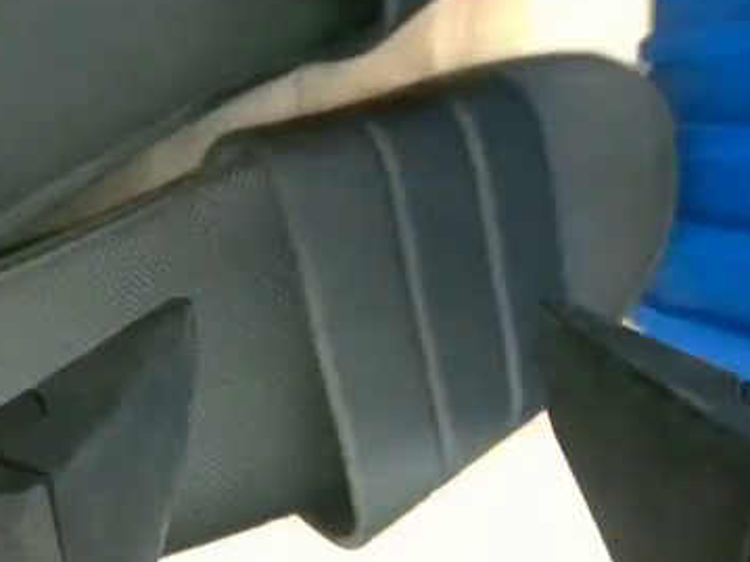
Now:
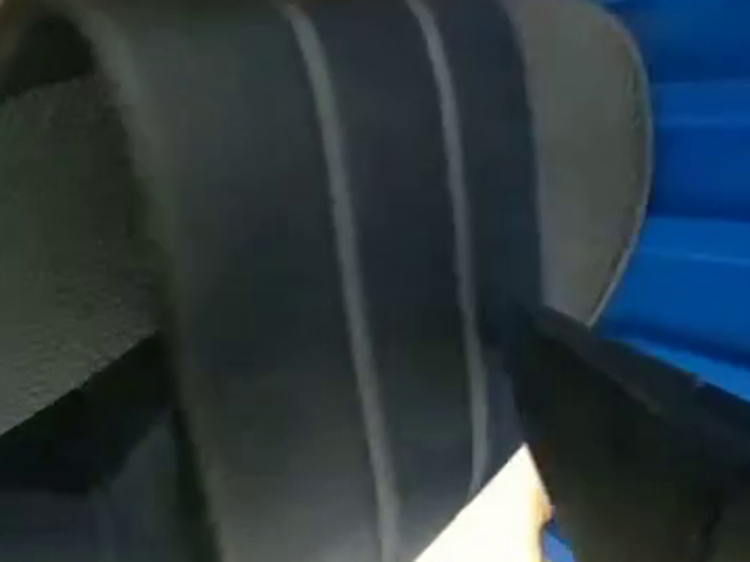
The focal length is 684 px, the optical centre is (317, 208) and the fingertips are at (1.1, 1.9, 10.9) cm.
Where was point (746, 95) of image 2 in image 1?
out of view
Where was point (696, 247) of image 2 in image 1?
[734, 251]
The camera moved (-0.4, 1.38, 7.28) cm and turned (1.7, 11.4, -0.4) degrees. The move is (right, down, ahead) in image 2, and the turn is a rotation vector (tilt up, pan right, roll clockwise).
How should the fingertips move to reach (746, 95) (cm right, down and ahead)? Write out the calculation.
Match in image 1: out of view, so can't triangulate
Depth by eye: about 14.5 cm
Right of the camera = (x - centre x) * depth / focal length = (746 - 317) * 14.5 / 684 = 9.1 cm
Down from the camera = (y - centre y) * depth / focal length = (95 - 208) * 14.5 / 684 = -2.4 cm
Offset = (right, down, depth) - fingertips = (9.1, -2.4, 14.5) - (1.1, 1.9, 10.9) = (8.0, -4.3, 3.6) cm
Between the fingers? no
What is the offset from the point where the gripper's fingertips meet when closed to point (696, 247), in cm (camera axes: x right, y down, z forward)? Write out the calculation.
Match in image 1: (734, 251)
Lens distortion: small
Without the rotation = (734, 251) rotated by (-1.7, -11.4, 0.4) degrees = (566, 269)
Shift in x = 566 - 696 = -130 px
Pixels from centre = 566 - 317 = 249 px
Depth = (focal length * move right - pixels from centre * move ahead) / shift = (684 * (-0.4) - 249 * 7.28) / (-130) = (-273.6 - 1812.72) / (-130) = -2086.32 / (-130) = 16.0 cm
Right of the camera = (x - centre x) * depth / focal length = (696 - 317) * 16.0 / 684 = 8.9 cm
Down from the camera = (y - centre y) * depth / focal length = (247 - 208) * 16.0 / 684 = 0.9 cm
Offset = (right, down, depth) - fingertips = (8.9, 0.9, 16.0) - (1.1, 1.9, 10.9) = (7.8, -1.0, 5.1) cm
Between the fingers? no
